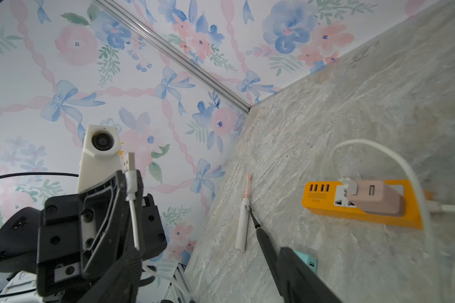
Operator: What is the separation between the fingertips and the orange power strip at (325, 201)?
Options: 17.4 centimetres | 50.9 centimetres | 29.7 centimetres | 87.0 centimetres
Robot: 29.7 centimetres
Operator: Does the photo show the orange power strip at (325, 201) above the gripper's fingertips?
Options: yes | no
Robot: yes
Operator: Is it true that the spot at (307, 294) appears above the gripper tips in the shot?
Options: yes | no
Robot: no
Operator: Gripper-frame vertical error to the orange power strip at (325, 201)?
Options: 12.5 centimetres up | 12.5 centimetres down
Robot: 12.5 centimetres down
